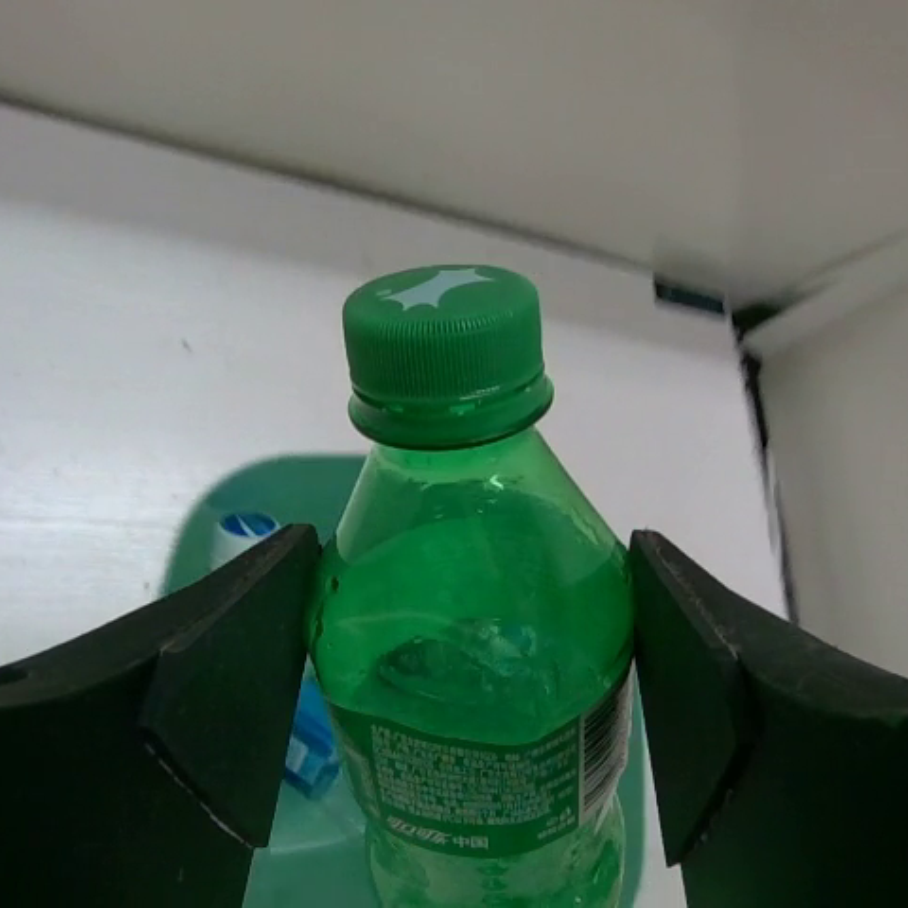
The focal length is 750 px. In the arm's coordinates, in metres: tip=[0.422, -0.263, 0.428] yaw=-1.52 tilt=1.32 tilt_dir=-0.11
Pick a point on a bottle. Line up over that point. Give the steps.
Bottle: pixel (471, 619)
Where the gripper would land: (471, 544)
Offset right in the image: about -0.015 m
Offset up in the image: about -0.020 m
Image right, in the arm's axes = (cos(yaw), sin(yaw)) = (cos(-1.52), sin(-1.52)) = (0.051, -0.999)
Image up, in the arm's axes = (-sin(yaw), cos(yaw)) = (0.999, 0.051)
Move = offset right * image right + offset up * image up = -0.015 * (0.051, -0.999) + (-0.020) * (0.999, 0.051) = (-0.021, 0.014) m
New position = tip + move = (0.422, -0.263) + (-0.021, 0.014) = (0.401, -0.249) m
Distance to move = sqrt((-0.021)^2 + 0.014^2) = 0.025 m
Lined up already (within 0.02 m)? 0.025 >= 0.02, so no
